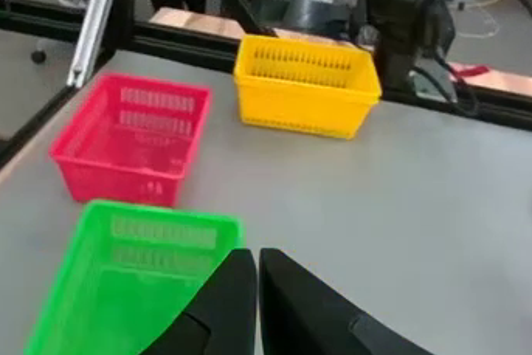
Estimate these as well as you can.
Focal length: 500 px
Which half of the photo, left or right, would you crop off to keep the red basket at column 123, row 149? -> Right.
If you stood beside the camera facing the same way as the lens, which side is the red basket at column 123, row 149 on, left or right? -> Left.
